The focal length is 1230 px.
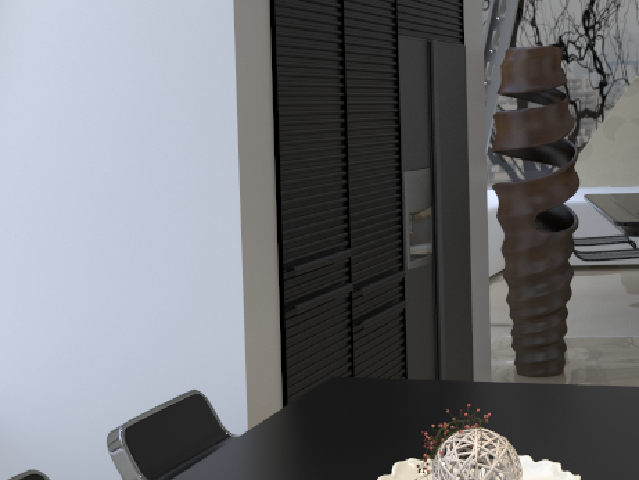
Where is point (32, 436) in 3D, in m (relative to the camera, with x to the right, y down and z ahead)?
(-0.87, 0.60, 3.91)

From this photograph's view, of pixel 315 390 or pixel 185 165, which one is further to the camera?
pixel 185 165

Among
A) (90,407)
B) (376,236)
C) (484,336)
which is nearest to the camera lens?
(90,407)

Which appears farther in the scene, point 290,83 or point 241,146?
point 290,83

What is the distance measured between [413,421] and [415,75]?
2.73 meters

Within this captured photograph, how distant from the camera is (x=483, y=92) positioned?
620 centimetres

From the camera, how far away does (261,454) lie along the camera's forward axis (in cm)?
238

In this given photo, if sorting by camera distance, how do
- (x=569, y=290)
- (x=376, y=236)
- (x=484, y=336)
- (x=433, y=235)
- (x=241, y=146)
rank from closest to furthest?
(x=241, y=146) → (x=376, y=236) → (x=433, y=235) → (x=484, y=336) → (x=569, y=290)

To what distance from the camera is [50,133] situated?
3.78m

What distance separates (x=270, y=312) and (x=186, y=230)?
1.22 ft

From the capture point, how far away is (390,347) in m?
4.82

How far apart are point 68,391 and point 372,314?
125 centimetres

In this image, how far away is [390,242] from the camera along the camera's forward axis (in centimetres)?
483

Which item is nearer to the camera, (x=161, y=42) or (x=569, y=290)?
(x=161, y=42)

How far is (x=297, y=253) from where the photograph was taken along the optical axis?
397cm

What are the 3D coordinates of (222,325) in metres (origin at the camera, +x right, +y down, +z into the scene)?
(-0.28, 0.25, 3.63)

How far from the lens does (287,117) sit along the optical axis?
12.7 feet

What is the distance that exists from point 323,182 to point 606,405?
1754 millimetres

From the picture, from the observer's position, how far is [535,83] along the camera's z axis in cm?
656

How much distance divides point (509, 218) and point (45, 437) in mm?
3429

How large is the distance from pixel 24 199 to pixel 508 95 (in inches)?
145

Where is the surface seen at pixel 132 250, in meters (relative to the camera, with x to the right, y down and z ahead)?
(-0.55, 0.03, 3.72)

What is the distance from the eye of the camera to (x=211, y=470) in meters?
2.29
